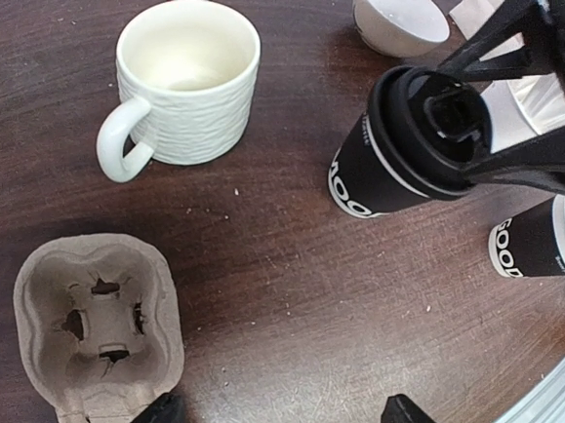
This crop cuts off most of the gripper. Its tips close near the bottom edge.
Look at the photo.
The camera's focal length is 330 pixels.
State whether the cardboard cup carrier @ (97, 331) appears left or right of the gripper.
left

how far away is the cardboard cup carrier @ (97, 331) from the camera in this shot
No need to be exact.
0.20 m

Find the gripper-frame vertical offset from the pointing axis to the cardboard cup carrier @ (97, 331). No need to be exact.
down by 0.05 m

